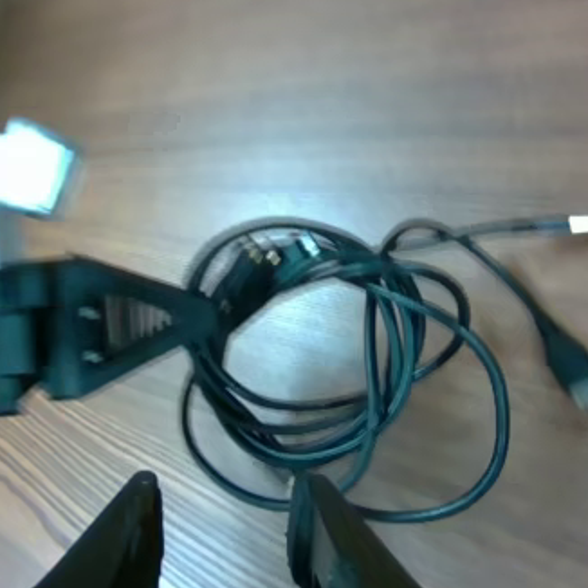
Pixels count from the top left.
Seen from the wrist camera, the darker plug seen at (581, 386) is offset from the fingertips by 7.1 inches to the right.
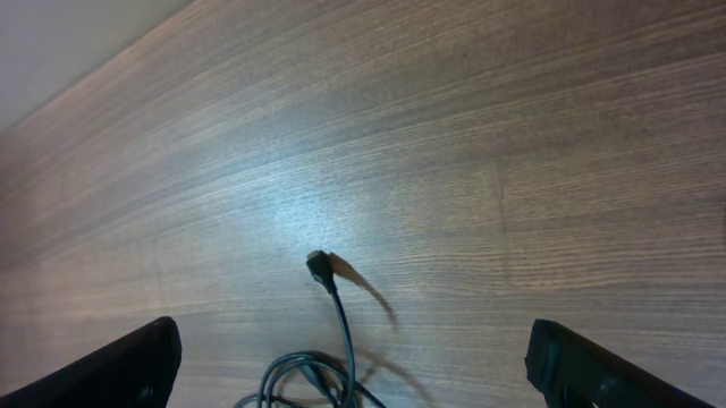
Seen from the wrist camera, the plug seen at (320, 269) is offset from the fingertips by 1.5 inches to the left.
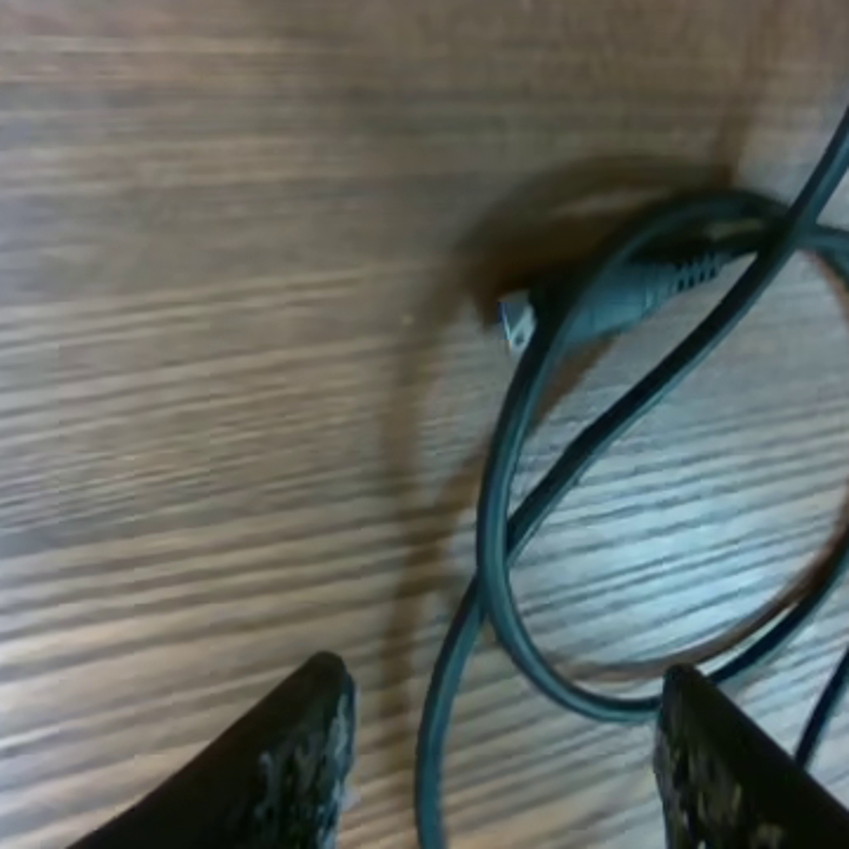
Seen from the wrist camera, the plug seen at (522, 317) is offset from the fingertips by 0.1 inches to the right.
